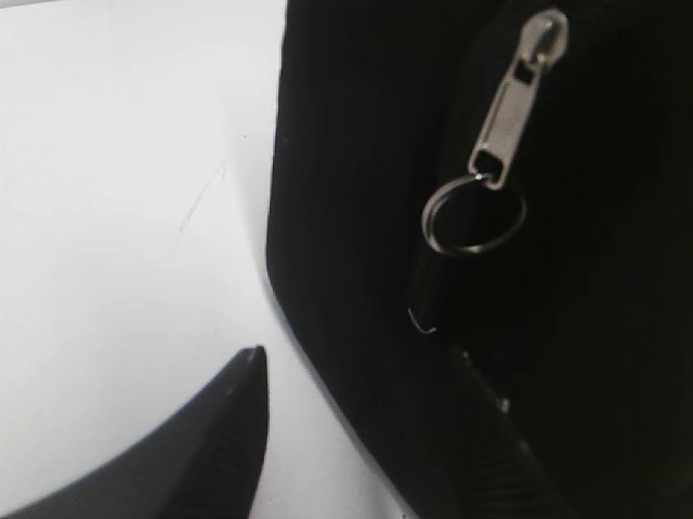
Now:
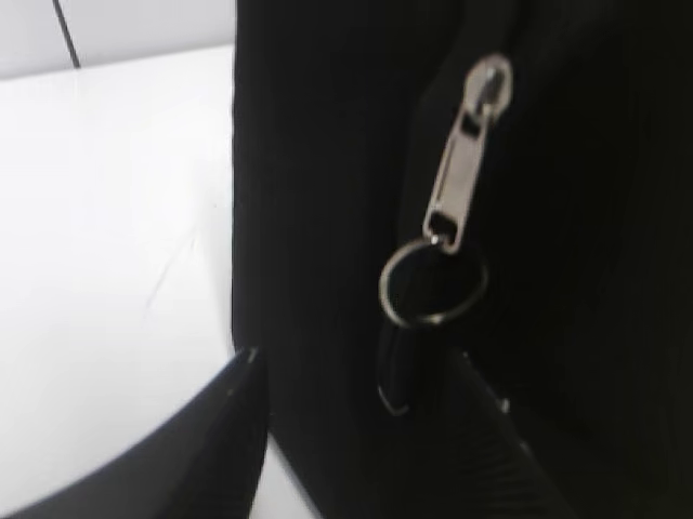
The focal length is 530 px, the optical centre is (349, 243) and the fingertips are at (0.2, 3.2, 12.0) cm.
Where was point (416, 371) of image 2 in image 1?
[448, 298]
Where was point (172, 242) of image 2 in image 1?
[204, 168]
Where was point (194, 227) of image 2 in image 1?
[225, 158]
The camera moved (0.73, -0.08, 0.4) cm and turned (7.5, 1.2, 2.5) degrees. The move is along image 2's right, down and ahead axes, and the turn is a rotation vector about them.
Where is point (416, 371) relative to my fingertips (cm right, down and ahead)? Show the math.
In image 1: (448, 298)
Lens distortion: small
Without the rotation = (448, 298) rotated by (-7.5, -1.2, -2.5) degrees = (442, 365)
Disparity in x = 442 - 416 = 26 px
Pixels from centre = 442 - 349 = 93 px
Depth = (focal length * move right - pixels from centre * move ahead) / disparity = (530 * 0.73 - 93 * 0.4) / 26 = (386.9 - 37.2) / 26 = 349.7 / 26 = 13.4 cm
Right of the camera = (x - centre x) * depth / focal length = (416 - 349) * 13.4 / 530 = 1.7 cm
Down from the camera = (y - centre y) * depth / focal length = (371 - 243) * 13.4 / 530 = 3.2 cm
From the fingertips = (right, down, depth) - fingertips = (1.7, 3.2, 13.4) - (0.2, 3.2, 12.0) = (1.5, 0.0, 1.4) cm
Between the fingers? maybe
